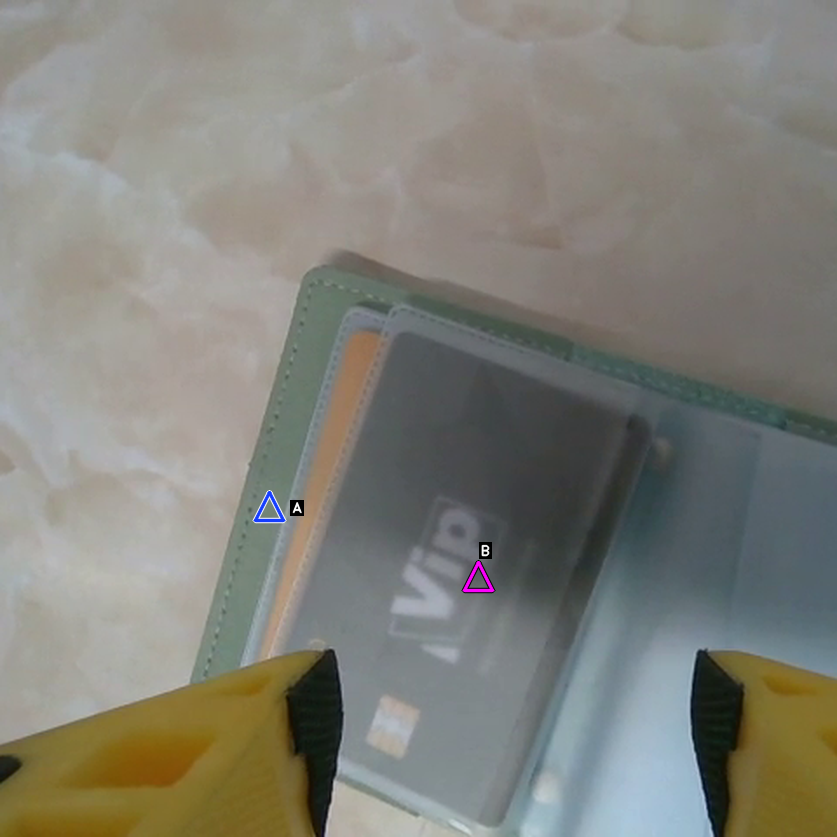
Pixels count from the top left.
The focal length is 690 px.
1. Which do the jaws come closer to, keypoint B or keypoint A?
keypoint B
